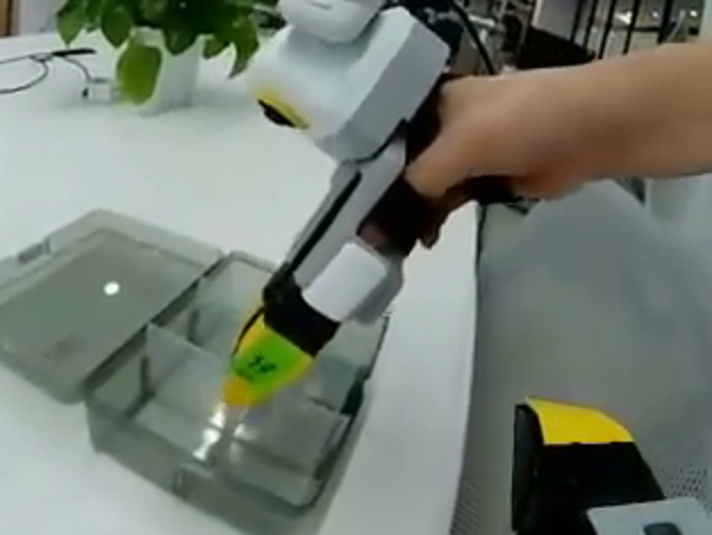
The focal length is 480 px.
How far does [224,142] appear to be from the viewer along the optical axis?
0.61m

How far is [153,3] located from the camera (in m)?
0.54

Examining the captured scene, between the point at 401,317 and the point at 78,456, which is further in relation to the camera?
the point at 401,317

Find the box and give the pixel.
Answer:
(158, 420)

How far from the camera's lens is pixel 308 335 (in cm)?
19.3

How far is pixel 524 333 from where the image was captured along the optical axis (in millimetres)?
371

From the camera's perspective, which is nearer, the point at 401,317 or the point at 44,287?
the point at 44,287

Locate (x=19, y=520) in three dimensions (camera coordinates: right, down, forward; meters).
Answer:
(-0.139, 0.122, 0.154)

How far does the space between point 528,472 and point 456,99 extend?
148 millimetres

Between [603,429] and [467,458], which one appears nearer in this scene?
[603,429]

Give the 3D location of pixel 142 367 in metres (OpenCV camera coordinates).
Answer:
(-0.111, 0.057, 0.235)

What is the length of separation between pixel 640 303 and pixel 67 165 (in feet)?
1.78

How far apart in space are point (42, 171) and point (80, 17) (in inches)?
11.34

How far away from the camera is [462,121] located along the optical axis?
7.14 inches

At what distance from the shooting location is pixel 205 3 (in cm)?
57.4

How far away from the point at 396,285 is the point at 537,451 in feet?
0.39

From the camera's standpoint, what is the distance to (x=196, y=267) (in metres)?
0.32

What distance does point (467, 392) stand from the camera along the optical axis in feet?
1.10
